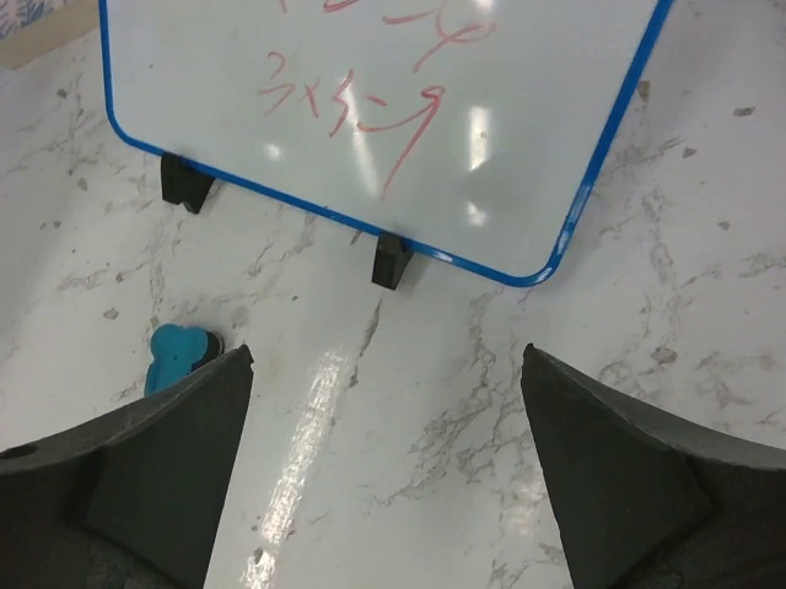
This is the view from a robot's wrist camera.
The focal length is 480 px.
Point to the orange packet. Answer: Not found.
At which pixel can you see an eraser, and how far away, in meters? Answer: (176,354), 0.282 m
